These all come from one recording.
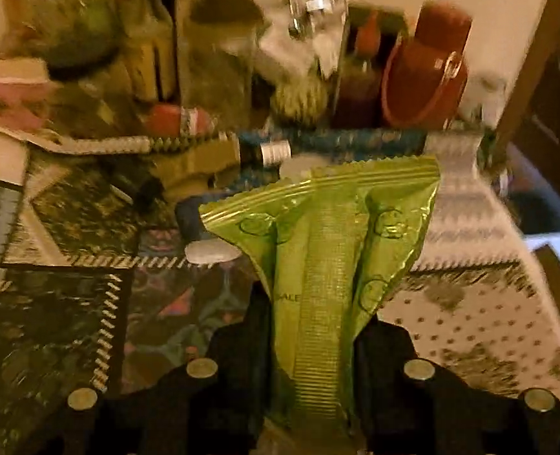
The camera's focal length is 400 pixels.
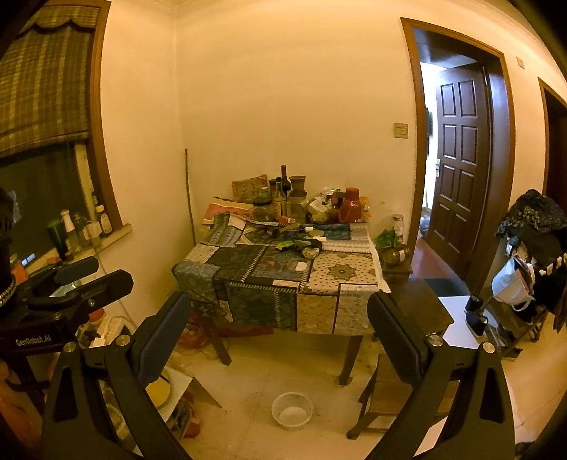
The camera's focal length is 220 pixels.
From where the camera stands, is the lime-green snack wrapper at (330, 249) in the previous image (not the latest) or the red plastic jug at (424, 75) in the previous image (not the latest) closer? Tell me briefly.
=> That's the lime-green snack wrapper.
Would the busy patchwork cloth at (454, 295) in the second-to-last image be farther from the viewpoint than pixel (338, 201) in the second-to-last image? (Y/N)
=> Y.
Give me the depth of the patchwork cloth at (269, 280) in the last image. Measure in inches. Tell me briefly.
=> Close to 27.3 in.
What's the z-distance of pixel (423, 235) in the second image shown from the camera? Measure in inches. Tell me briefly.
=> I'd say 84.9 in.
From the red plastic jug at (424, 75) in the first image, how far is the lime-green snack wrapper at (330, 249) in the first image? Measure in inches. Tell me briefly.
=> Somewhere around 14.9 in.
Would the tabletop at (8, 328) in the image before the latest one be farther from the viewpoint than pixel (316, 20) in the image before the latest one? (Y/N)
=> N.
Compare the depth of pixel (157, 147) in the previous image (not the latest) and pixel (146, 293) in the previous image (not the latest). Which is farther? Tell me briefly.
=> Pixel (157, 147) in the previous image (not the latest) is deeper.
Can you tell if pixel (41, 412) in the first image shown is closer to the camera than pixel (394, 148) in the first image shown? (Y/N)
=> Y.
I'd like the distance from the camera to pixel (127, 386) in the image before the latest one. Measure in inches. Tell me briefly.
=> The depth is 11.3 in.
